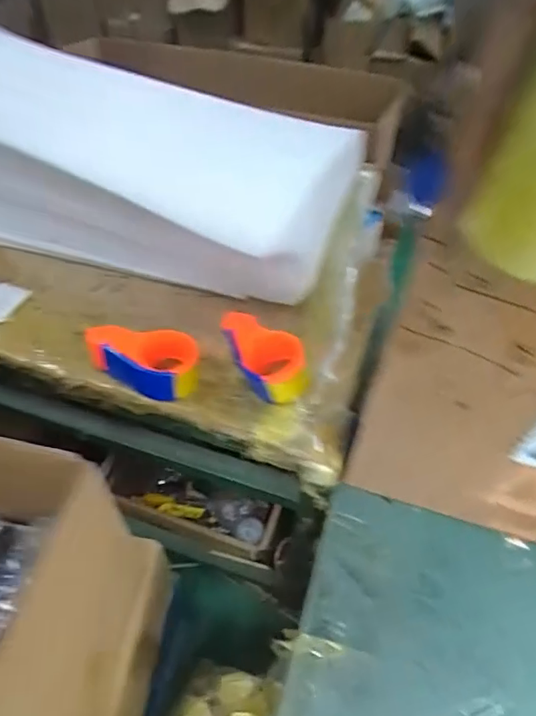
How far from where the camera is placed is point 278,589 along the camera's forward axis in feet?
4.031

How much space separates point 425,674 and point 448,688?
27 mm

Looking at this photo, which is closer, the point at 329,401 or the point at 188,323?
the point at 329,401

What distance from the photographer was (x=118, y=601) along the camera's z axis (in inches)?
26.91

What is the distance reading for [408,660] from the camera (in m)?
0.582

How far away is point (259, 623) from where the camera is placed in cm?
121.6

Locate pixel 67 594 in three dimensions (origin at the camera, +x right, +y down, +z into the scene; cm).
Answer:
(-25.2, 29.7, 62.1)

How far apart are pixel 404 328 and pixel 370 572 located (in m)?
0.354

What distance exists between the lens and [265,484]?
2.623 ft

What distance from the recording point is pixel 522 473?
0.567m

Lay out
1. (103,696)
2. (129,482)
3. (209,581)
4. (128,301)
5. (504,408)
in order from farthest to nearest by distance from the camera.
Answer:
(129,482), (209,581), (128,301), (103,696), (504,408)

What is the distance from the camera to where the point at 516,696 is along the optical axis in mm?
554

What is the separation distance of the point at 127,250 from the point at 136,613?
0.552 meters

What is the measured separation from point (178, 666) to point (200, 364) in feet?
2.600

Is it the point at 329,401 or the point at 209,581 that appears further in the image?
the point at 209,581

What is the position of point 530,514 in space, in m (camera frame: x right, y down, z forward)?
(0.328, 0.195, 0.617)

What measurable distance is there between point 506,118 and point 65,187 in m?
0.603

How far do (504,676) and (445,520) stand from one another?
0.189m

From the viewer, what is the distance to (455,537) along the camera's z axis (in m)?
0.680

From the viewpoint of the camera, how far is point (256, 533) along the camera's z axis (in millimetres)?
1177

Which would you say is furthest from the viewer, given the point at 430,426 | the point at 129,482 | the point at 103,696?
the point at 129,482

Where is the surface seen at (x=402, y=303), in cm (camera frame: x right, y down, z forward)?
(12.8, -5.2, 47.0)

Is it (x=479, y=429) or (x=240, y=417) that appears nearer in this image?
(x=479, y=429)
